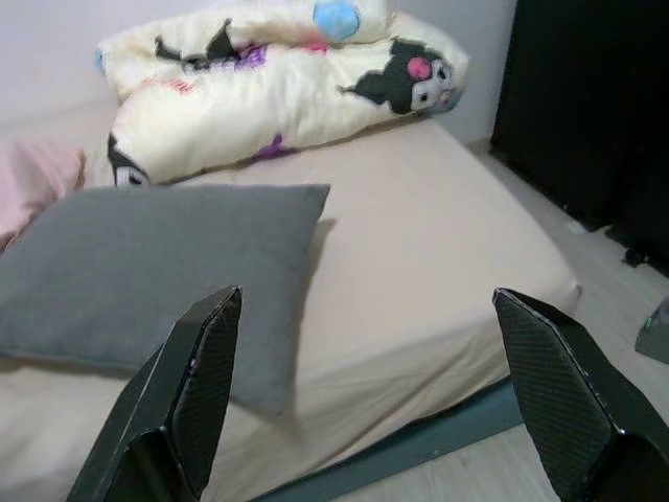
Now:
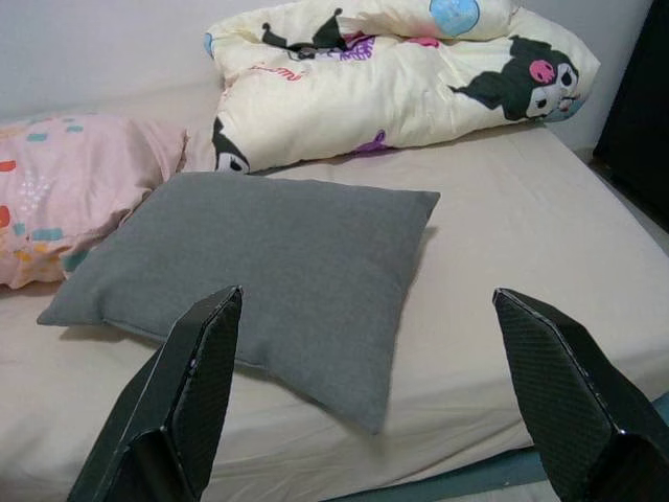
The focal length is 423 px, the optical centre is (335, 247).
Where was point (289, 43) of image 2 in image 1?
[182, 55]
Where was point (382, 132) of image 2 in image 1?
[278, 135]
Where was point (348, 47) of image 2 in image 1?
[242, 56]
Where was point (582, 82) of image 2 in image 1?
[457, 74]
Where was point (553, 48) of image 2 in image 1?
[428, 46]
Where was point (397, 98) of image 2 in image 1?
[289, 102]
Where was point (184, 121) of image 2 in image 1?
[79, 141]
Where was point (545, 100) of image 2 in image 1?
[426, 94]
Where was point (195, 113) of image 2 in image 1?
[92, 131]
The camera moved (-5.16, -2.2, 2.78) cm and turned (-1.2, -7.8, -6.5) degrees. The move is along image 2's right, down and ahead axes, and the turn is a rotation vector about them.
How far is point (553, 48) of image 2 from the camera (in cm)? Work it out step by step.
Match in image 1: (428, 46)
Lens distortion: small
Corrected for the turn = (428, 46) rotated by (1.2, 7.8, 6.5) degrees = (516, 42)
Disparity in x = 516 - 553 = -37 px
Pixels from centre = 516 - 335 = 181 px
Depth = (focal length * move right - pixels from centre * move ahead) / disparity = (423 * (-5.16) - 181 * 2.78) / (-37) = (-2182.68 - 503.18) / (-37) = -2685.86 / (-37) = 72.6 cm
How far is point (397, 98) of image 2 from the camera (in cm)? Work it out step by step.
Match in image 1: (289, 102)
Lens distortion: small
Corrected for the turn = (289, 102) rotated by (1.2, 7.8, 6.5) degrees = (364, 91)
Disparity in x = 364 - 397 = -33 px
Pixels from centre = 364 - 335 = 29 px
Depth = (focal length * move right - pixels from centre * move ahead) / disparity = (423 * (-5.16) - 29 * 2.78) / (-33) = (-2182.68 - 80.62) / (-33) = -2263.3 / (-33) = 68.6 cm
